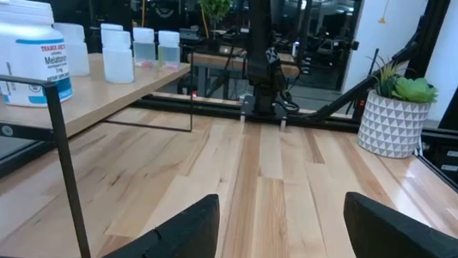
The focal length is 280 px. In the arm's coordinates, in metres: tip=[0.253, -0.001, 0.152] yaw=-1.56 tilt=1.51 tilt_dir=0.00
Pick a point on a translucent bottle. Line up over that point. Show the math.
Translucent bottle: pixel (143, 33)
Spot straight below the gripper: below the image
Gap right in the image: about -0.192 m
Gap up in the image: about 0.373 m
Image right, in the arm's axes = (cos(yaw), sin(yaw)) = (cos(-1.56), sin(-1.56)) = (0.011, -1.000)
Image up, in the arm's axes = (-sin(yaw), cos(yaw)) = (1.000, 0.011)
Move = gap right * image right + gap up * image up = -0.192 * (0.011, -1.000) + 0.373 * (1.000, 0.011) = (0.371, 0.196) m
Target = tip + move = (0.253, -0.001) + (0.371, 0.196) = (0.624, 0.195) m
Distance to move = sqrt(0.371^2 + 0.196^2) = 0.420 m
Lined up to begin with (within 0.02 m)? 0.420 >= 0.02, so no
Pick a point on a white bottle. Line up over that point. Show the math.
White bottle: pixel (117, 50)
Spot straight below the gripper: below the image
Gap right in the image: about -0.190 m
Gap up in the image: about 0.278 m
Image right, in the arm's axes = (cos(yaw), sin(yaw)) = (cos(-1.56), sin(-1.56)) = (0.011, -1.000)
Image up, in the arm's axes = (-sin(yaw), cos(yaw)) = (1.000, 0.011)
Move = gap right * image right + gap up * image up = -0.190 * (0.011, -1.000) + 0.278 * (1.000, 0.011) = (0.276, 0.193) m
Target = tip + move = (0.253, -0.001) + (0.276, 0.193) = (0.529, 0.192) m
Distance to move = sqrt(0.276^2 + 0.193^2) = 0.337 m
Lined up to begin with (within 0.02 m)? 0.337 >= 0.02, so no
